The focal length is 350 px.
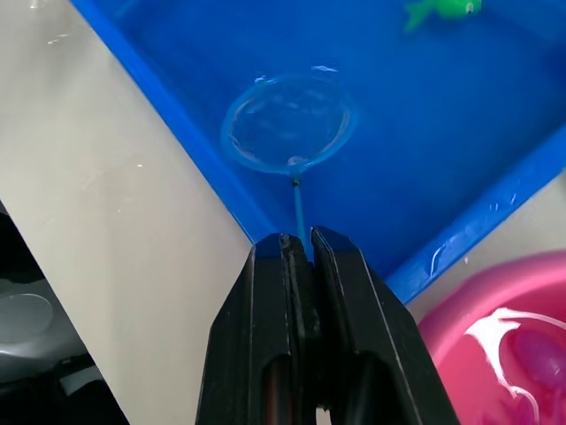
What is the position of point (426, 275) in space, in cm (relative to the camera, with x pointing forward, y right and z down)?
(12.6, 5.2, 2.4)

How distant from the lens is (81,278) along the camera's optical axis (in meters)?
0.223

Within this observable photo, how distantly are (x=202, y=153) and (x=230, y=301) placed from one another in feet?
0.365

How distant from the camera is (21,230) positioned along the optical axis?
0.250 m

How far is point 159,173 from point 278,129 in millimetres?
88

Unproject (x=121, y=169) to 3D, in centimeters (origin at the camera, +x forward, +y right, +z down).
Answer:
(23.7, -11.1, -2.8)

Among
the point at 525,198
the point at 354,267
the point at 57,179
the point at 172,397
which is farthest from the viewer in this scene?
the point at 57,179

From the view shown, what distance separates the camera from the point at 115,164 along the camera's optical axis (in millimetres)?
240

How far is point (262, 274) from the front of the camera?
2.63 inches

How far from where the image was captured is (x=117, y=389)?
0.197 m

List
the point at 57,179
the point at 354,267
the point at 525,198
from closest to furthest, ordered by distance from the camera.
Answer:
the point at 354,267 < the point at 525,198 < the point at 57,179

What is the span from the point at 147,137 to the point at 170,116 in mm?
69

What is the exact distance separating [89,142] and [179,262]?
12.6 centimetres

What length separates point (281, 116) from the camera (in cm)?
19.2

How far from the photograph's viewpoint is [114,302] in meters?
0.211

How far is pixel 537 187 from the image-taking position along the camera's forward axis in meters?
0.125

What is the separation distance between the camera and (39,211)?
25.1cm

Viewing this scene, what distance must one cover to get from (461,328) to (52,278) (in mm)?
244

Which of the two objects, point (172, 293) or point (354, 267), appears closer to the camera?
point (354, 267)

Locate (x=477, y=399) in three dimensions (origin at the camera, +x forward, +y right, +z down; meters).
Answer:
(0.149, 0.084, 0.083)

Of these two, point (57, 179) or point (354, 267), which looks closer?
point (354, 267)

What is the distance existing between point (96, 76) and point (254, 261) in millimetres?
273

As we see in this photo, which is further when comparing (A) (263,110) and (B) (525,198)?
(A) (263,110)
